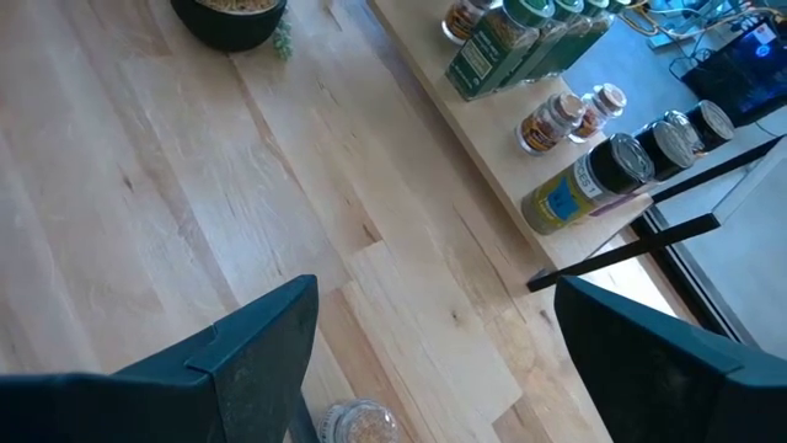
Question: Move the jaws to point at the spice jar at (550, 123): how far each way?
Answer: right: 13.3 cm; up: 1.0 cm

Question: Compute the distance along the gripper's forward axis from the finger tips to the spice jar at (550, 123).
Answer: 29.5 cm

